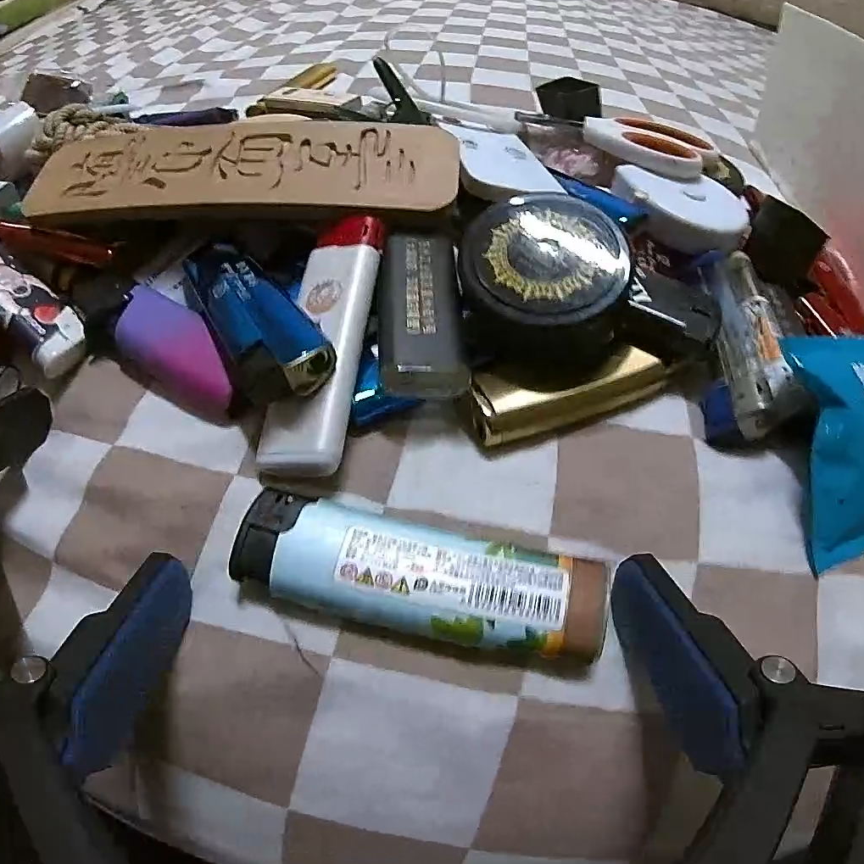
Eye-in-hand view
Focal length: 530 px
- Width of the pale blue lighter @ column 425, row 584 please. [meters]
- 0.023 m
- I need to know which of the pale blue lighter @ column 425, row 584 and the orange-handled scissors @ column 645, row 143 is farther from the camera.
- The orange-handled scissors
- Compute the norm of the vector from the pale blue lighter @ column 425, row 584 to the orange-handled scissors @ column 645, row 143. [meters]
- 0.206 m
